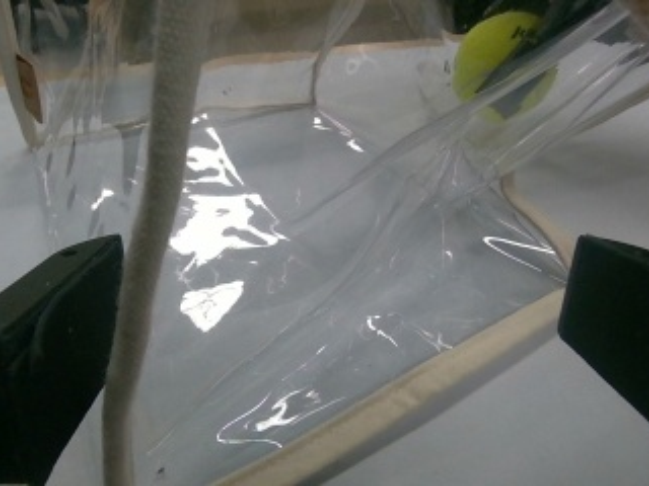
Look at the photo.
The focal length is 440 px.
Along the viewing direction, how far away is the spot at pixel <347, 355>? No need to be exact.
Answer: 0.16 m
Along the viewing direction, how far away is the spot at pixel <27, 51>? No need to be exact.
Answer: 0.23 m
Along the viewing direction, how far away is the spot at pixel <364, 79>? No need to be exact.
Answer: 0.43 m
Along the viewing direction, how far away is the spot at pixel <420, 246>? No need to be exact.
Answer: 0.22 m
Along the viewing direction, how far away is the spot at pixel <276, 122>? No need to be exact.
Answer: 0.32 m
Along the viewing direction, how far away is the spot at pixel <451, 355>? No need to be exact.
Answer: 0.16 m
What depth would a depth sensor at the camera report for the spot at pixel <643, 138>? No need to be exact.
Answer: 0.37 m
